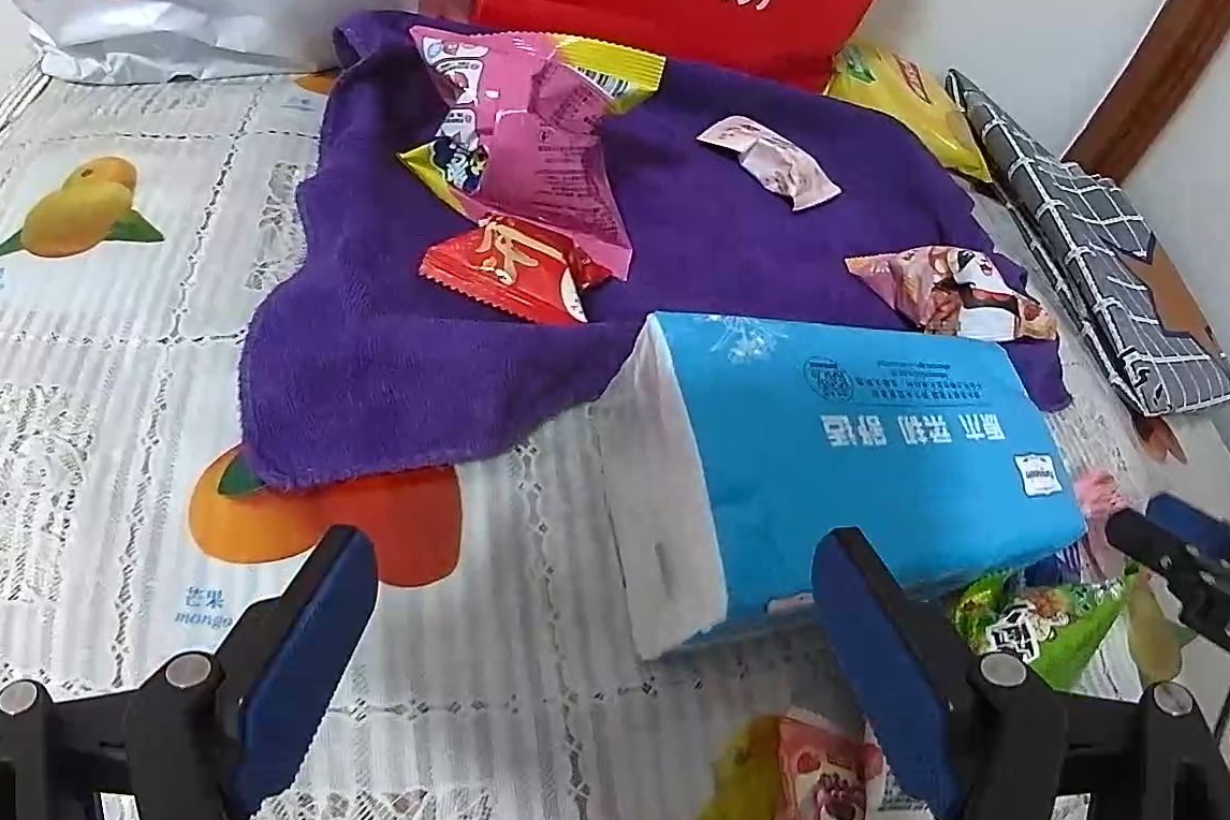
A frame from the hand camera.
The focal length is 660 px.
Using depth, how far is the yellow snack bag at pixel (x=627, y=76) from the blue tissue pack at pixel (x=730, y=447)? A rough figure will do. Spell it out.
Sixteen centimetres
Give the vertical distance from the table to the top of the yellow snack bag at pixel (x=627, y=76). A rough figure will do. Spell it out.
Seven centimetres
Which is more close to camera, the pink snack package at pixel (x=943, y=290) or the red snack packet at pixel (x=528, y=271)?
The red snack packet
